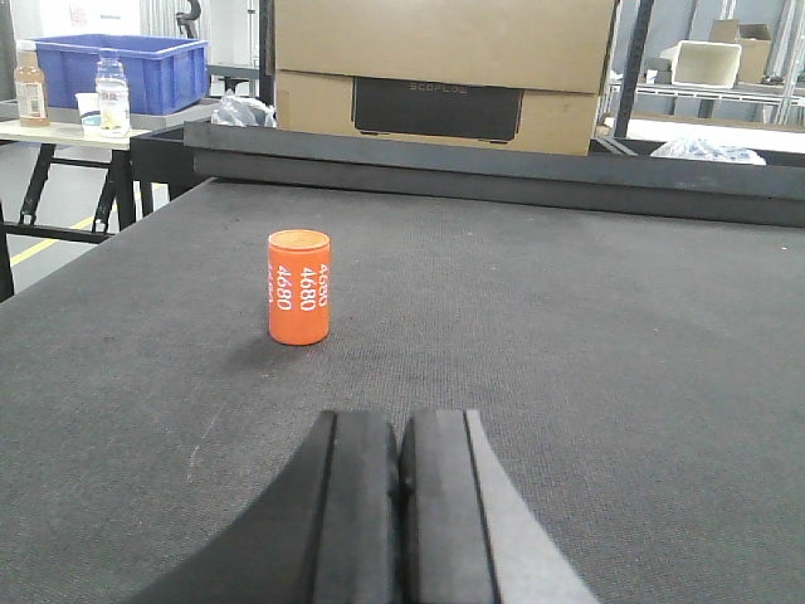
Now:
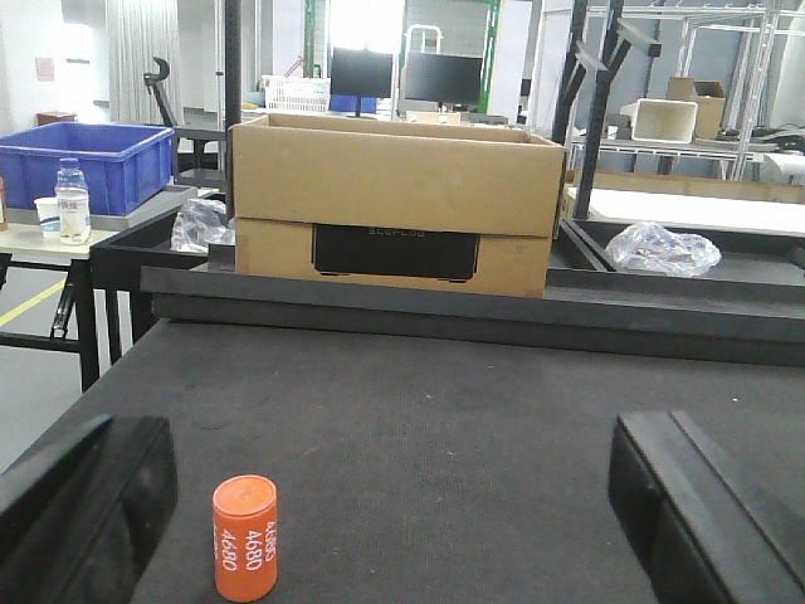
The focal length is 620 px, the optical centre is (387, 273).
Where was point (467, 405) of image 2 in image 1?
[509, 242]
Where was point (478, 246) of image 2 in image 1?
[521, 103]
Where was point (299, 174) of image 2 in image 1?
[341, 23]
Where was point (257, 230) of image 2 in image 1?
[298, 86]
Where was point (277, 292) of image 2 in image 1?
[317, 149]
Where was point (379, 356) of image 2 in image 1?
[419, 209]
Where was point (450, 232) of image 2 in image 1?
[493, 88]
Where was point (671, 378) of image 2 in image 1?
[717, 233]
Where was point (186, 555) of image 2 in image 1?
[240, 315]
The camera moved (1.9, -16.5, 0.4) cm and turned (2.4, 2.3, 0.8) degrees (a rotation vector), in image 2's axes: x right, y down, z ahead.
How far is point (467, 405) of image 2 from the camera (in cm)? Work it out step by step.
Same point in image 1: (509, 242)
Lens distortion: small
Corrected for the turn = (509, 242) rotated by (-2.4, -2.3, -0.8) degrees = (483, 267)
Parallax in y = 267 - 405 = -138 px
Pixels from centre = 267 - 273 = -6 px
Depth = (focal length * move down - pixels from centre * move ahead) / parallax = (620 * (-16.5) - (-6) * 0.4) / (-138) = (-10230 - (-2.4)) / (-138) = -10227.6 / (-138) = 74.1 cm
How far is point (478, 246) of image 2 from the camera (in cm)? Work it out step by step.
Same point in image 1: (521, 103)
Lens distortion: small
Corrected for the turn = (521, 103) rotated by (-2.4, -2.3, -0.8) degrees = (492, 130)
Parallax in y = 130 - 246 = -116 px
Pixels from centre = 130 - 273 = -143 px
Depth = (focal length * move down - pixels from centre * move ahead) / parallax = (620 * (-16.5) - (-143) * 0.4) / (-116) = (-10230 - (-57.2)) / (-116) = -10172.8 / (-116) = 87.7 cm
